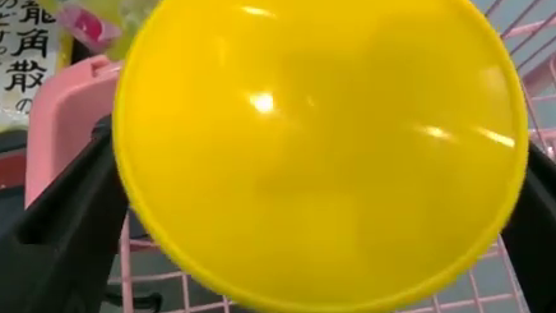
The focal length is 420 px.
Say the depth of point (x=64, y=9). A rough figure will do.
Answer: Around 36cm.
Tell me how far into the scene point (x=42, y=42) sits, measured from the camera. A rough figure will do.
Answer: Depth: 43cm.
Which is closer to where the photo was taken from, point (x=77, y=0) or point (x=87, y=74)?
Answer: Looks like point (x=87, y=74).
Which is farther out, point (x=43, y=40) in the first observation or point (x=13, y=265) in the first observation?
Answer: Point (x=43, y=40) in the first observation is the more distant one.
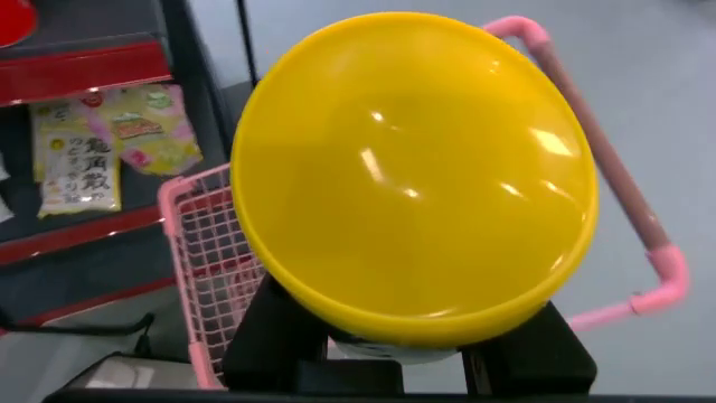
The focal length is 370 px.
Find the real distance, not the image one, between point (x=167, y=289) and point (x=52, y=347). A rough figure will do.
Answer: roughly 33cm
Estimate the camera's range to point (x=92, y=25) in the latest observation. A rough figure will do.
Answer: Its depth is about 37cm.
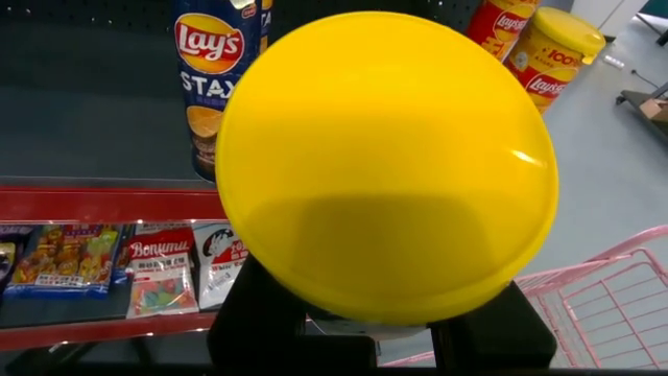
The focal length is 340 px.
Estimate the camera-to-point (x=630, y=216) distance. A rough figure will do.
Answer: The depth is 215cm.
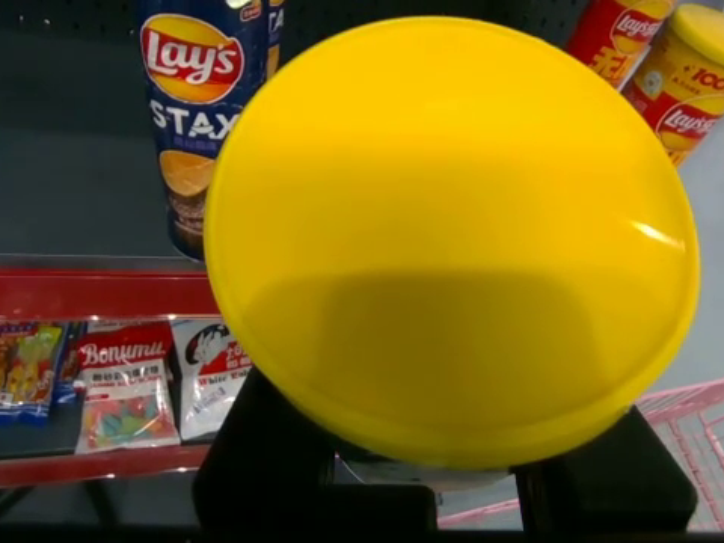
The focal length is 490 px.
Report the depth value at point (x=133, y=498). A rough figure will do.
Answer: That's 99cm.
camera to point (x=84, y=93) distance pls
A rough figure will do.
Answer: It's about 47cm away.
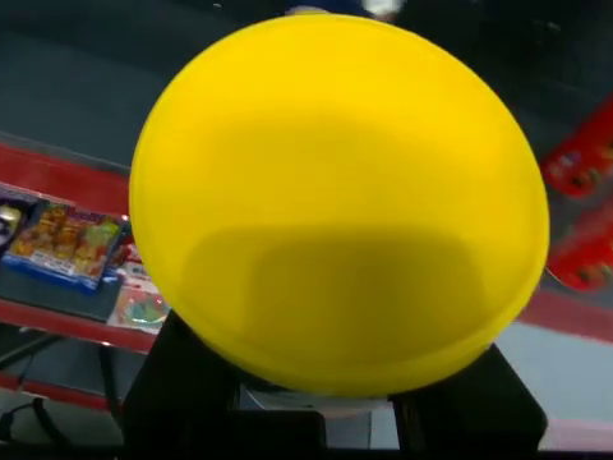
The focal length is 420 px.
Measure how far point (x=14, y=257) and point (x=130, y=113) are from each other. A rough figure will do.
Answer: Roughly 44cm in a straight line.
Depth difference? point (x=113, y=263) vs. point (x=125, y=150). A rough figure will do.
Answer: 34cm farther.
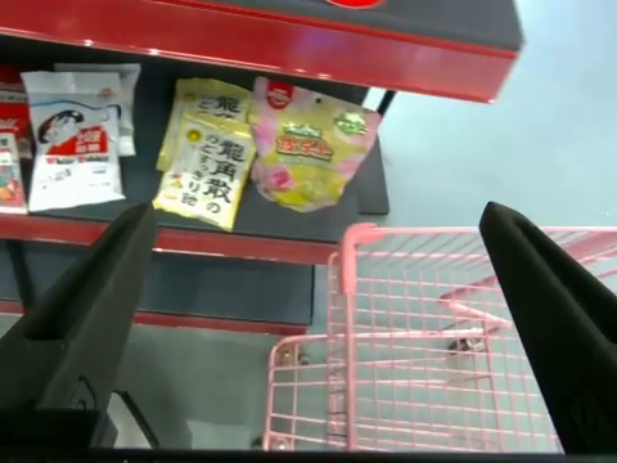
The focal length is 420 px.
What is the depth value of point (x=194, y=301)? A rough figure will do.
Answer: Point (x=194, y=301) sits about 99cm away.
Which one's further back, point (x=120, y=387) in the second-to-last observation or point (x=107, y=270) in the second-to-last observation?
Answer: Point (x=120, y=387) in the second-to-last observation, by depth.
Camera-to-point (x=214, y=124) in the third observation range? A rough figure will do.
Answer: Looks like 30cm.
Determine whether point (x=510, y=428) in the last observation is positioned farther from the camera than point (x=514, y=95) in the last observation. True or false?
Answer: false
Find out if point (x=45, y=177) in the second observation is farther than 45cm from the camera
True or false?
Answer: true
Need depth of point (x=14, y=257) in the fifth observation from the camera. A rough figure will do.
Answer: The depth is 68cm.
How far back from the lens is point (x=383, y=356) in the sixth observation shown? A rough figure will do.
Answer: The depth is 109cm.
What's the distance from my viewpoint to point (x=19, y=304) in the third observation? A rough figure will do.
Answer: Its depth is about 63cm.
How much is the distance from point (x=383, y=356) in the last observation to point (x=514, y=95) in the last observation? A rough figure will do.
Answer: ~125cm
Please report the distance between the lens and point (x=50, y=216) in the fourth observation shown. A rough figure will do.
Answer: 38cm from the camera.
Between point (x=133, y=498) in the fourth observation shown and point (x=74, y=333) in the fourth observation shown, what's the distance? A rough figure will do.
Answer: About 44cm, straight-line.
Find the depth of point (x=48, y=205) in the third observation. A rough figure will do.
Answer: Around 34cm.
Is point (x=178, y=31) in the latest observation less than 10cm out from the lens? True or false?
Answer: false
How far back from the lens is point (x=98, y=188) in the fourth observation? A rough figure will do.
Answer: Roughly 41cm from the viewpoint.
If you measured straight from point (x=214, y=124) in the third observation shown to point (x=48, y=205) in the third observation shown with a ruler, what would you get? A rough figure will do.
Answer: Approximately 19cm.
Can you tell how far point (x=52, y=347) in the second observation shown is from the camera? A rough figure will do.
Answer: Approximately 104cm.
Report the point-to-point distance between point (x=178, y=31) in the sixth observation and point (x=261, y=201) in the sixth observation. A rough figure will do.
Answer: It's about 41cm.
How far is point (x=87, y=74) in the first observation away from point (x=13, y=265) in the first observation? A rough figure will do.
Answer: Close to 13cm.
